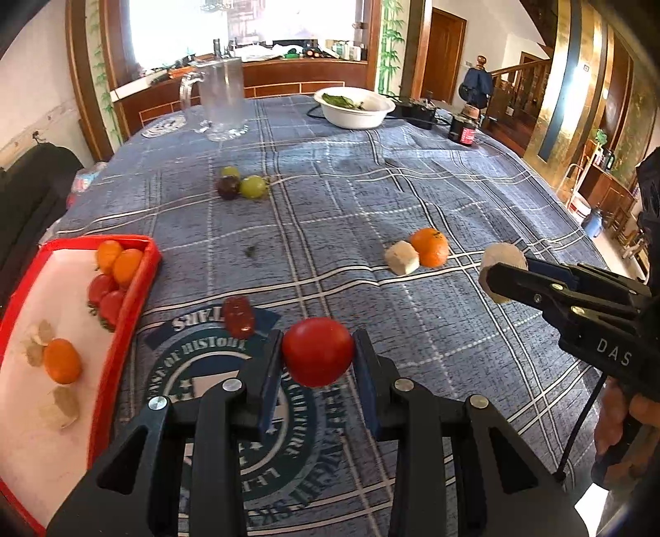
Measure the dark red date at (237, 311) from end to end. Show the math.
Real span ~ 3.0 cm
Opposite edges: (234, 296), (243, 339)
Span in pixels = sqrt((243 - 234)**2 + (339 - 296)**2) = 44 px
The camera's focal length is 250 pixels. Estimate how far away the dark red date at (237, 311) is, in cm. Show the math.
Depth = focal length * real span / span in pixels = 250 * 3.0 / 44 = 17.0 cm
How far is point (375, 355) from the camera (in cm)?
9.5
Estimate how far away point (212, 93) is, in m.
0.318
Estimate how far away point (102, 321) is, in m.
0.137
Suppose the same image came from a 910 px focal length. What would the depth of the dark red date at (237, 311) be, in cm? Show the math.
Depth = focal length * real span / span in pixels = 910 * 3.0 / 44 = 62.0 cm
